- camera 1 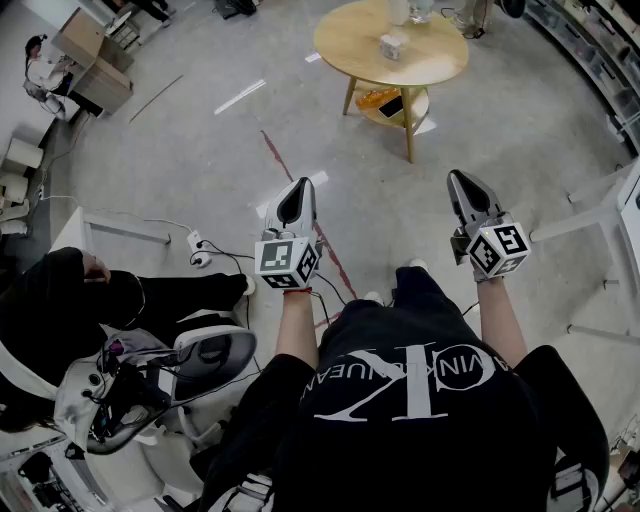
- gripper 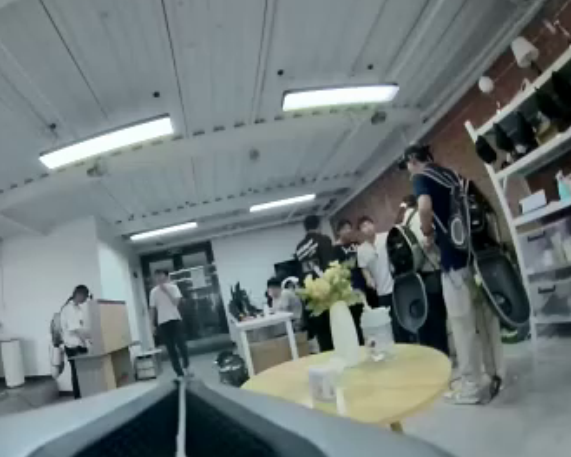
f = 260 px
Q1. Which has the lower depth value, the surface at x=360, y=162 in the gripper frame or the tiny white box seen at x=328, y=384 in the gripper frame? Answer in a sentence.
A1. That would be the tiny white box seen at x=328, y=384 in the gripper frame.

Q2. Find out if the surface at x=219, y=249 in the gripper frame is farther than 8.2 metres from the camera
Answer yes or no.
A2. no

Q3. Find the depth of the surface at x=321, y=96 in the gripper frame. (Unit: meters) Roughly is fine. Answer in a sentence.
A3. Its depth is about 2.4 metres.

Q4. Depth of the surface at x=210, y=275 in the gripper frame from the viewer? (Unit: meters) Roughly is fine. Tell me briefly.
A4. Around 5.2 metres.

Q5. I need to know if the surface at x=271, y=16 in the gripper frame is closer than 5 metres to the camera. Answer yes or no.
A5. yes

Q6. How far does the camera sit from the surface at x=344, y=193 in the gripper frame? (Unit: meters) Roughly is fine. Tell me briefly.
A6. 6.3 metres from the camera.

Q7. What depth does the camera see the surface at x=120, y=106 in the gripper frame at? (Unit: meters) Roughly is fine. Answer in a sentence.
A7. The depth is 2.0 metres.

